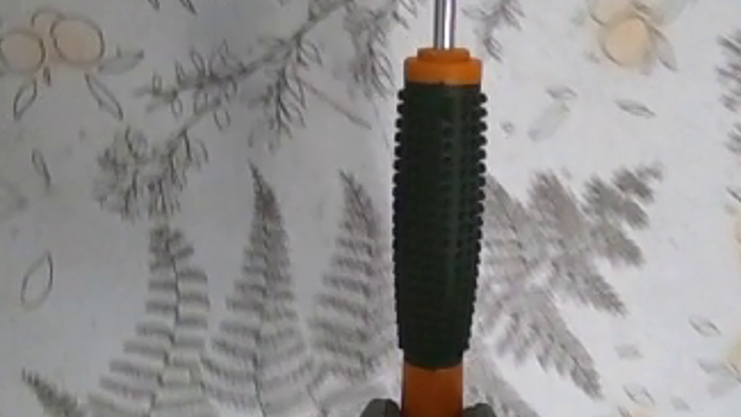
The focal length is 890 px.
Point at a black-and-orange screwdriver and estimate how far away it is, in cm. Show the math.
Pixel: (441, 101)
Edge pixels: (395, 185), (482, 190)
Size in pixels = √((482 − 395)² + (190 − 185)²) = 87 px
Real size ≈ 1.2 cm
Depth = focal length × real size / size in pixels = 890 × 1.2 / 87 = 12.3 cm
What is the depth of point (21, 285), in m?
0.180
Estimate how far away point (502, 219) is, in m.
0.186
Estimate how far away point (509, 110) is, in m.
0.178
